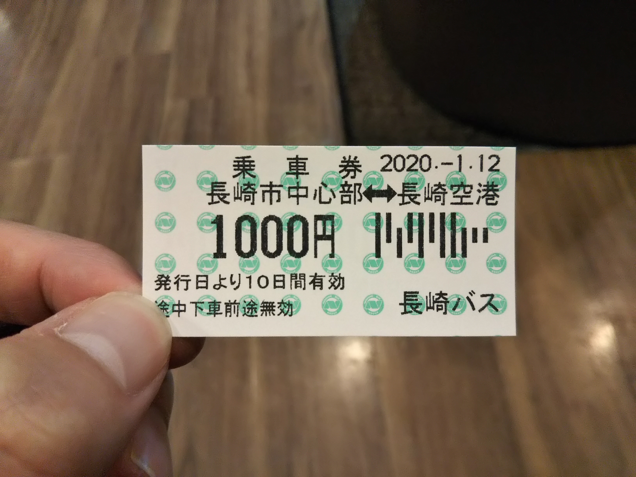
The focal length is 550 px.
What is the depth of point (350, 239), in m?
0.085
